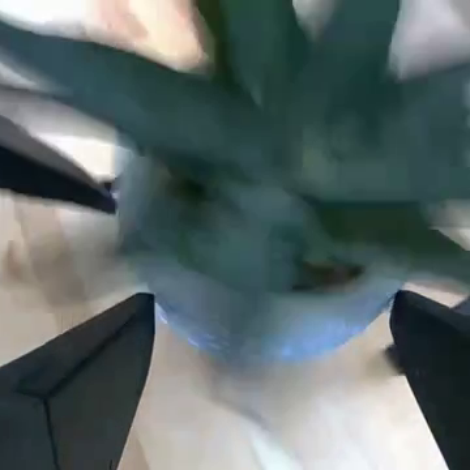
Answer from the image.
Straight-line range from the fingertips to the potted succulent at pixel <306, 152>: 41 mm.
